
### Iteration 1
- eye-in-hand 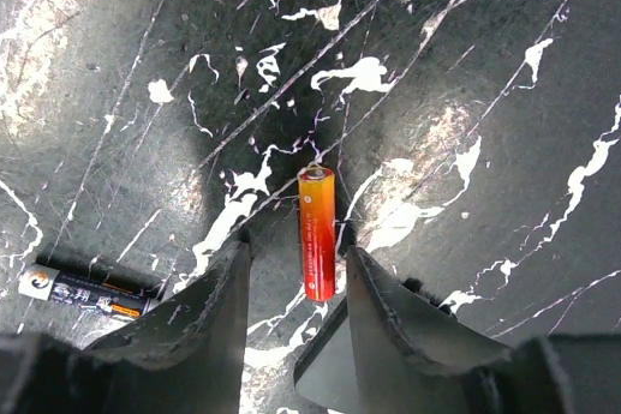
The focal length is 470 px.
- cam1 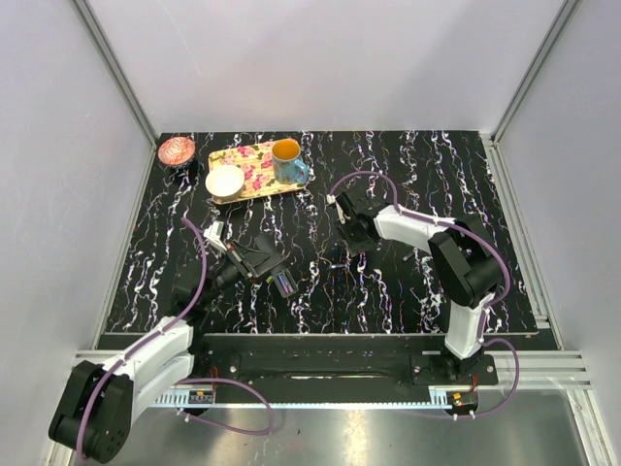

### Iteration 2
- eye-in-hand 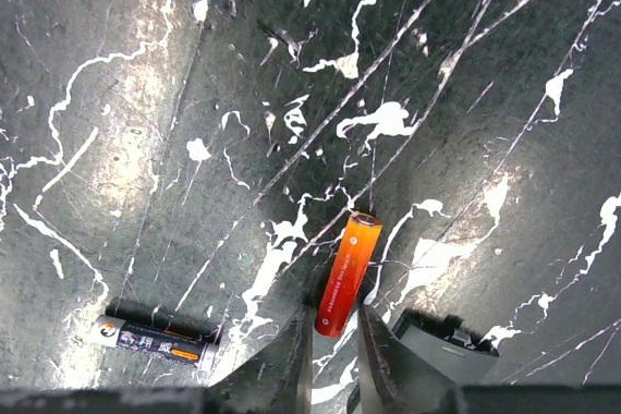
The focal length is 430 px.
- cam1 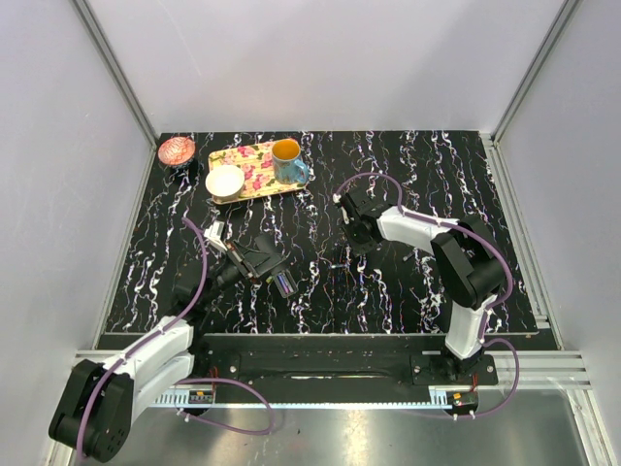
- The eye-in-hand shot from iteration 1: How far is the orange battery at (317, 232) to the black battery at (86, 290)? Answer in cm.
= 7.5
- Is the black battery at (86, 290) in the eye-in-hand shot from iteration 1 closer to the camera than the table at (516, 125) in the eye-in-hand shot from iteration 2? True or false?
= false
